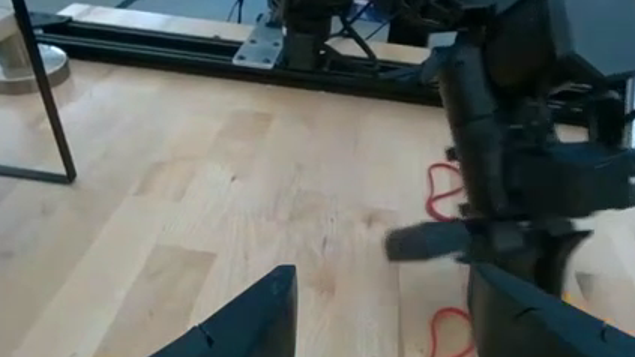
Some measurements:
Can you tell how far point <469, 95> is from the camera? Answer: 28.9 cm
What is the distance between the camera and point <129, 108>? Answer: 54.1 cm
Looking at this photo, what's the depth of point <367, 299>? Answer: 35.2 cm
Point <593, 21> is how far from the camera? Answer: 24.0 cm
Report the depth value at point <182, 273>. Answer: 35.9 cm
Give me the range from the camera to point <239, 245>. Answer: 38.8 cm
